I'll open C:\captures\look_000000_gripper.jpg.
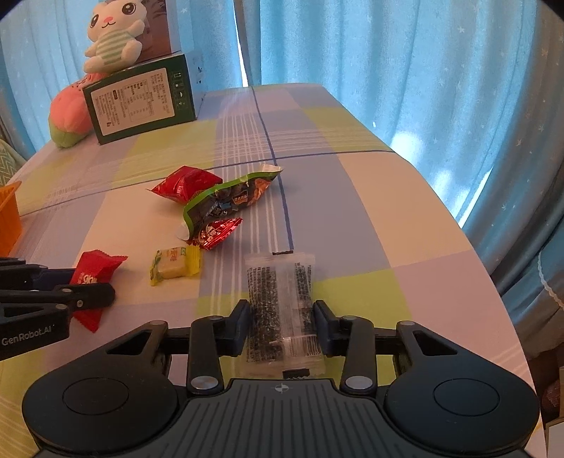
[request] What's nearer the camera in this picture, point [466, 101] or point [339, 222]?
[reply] That's point [339, 222].
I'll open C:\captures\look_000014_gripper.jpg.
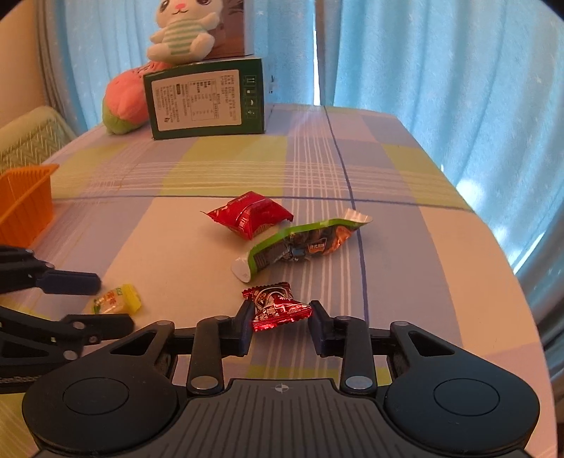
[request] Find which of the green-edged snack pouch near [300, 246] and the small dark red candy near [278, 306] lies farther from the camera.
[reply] The green-edged snack pouch is the more distant one.
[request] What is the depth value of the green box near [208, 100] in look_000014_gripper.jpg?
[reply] 14.4 inches.
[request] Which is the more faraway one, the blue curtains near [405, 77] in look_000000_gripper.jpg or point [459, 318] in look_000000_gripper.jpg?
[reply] The blue curtains near [405, 77] in look_000000_gripper.jpg is the more distant one.
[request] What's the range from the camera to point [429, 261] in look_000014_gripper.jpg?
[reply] 8.2 inches.
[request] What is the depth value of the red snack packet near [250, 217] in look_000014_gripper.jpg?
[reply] Somewhere near 8.2 inches.
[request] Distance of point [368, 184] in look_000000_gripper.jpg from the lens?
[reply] It's about 10.7 inches away.
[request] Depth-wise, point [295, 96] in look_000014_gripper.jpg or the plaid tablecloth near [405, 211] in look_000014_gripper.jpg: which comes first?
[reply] The plaid tablecloth near [405, 211] in look_000014_gripper.jpg is the nearer one.
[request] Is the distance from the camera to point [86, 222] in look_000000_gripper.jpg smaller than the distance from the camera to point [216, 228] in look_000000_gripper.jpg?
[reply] no
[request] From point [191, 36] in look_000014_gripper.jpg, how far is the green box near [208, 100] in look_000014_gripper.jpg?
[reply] roughly 5.0 inches
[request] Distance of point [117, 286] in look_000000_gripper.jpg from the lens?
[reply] It's about 7.5 inches away.
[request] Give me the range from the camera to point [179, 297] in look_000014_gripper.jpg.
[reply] Around 7.3 inches.
